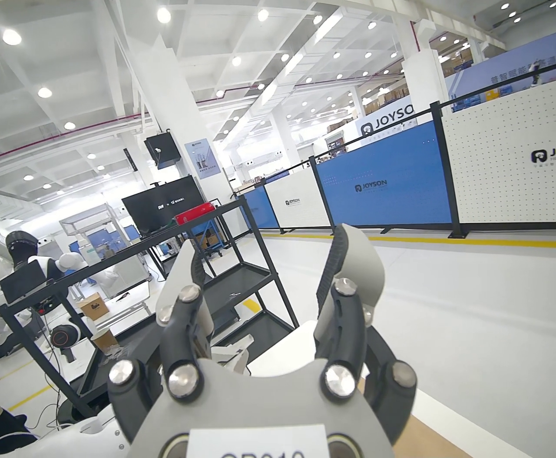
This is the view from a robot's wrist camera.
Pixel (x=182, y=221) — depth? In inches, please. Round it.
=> 30 in
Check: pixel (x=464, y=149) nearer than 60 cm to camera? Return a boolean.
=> false
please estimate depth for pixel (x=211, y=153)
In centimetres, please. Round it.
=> 373 cm
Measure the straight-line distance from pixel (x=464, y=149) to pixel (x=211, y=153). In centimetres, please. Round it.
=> 347 cm
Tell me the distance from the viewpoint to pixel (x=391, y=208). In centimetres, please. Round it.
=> 219 cm
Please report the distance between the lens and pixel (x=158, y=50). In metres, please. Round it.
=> 3.40 m
